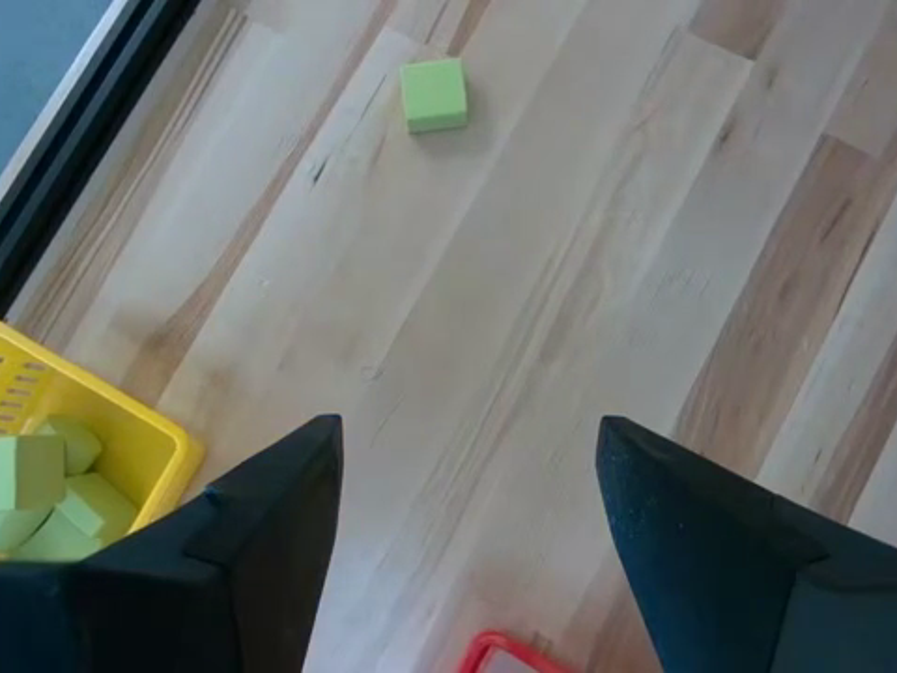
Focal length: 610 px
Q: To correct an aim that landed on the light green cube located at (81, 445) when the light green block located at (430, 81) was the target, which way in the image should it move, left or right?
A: right
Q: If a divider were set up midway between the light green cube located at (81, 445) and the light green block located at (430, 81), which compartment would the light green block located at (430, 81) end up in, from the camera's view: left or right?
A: right
